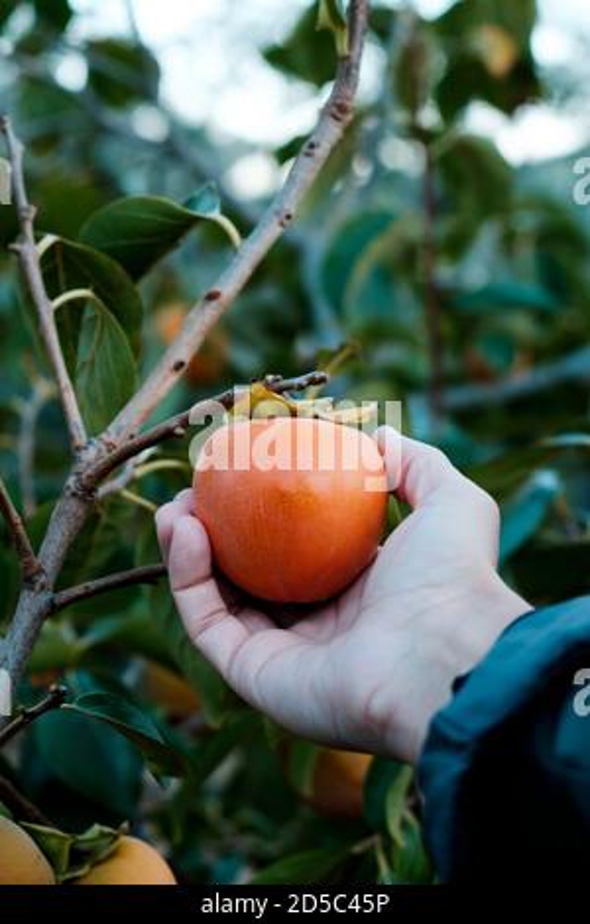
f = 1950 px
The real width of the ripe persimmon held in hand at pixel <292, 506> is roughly 7.3 centimetres.
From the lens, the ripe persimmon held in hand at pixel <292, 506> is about 71.0 centimetres away.
